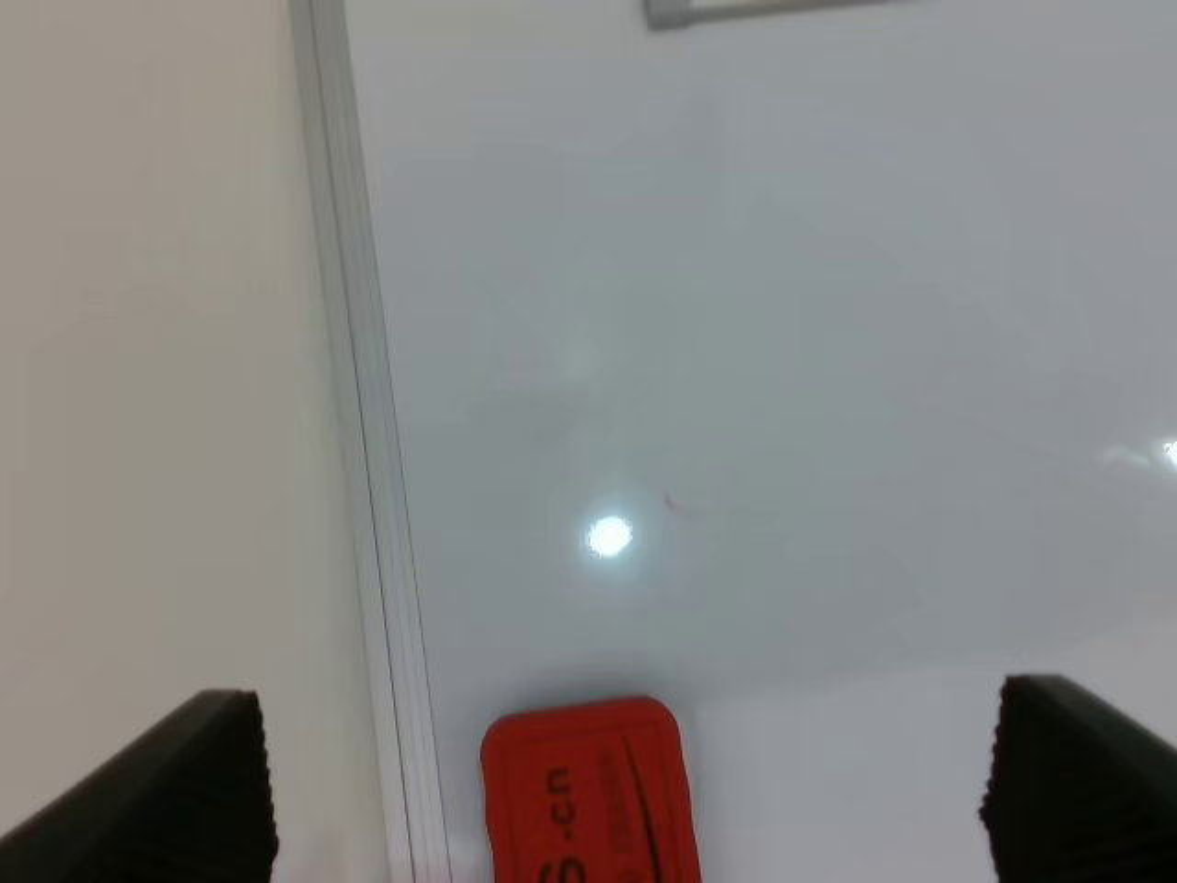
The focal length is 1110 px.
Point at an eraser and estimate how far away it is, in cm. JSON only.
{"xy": [589, 797], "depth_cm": 30.7}
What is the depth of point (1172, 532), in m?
0.35
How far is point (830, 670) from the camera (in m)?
0.34
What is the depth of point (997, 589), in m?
0.35
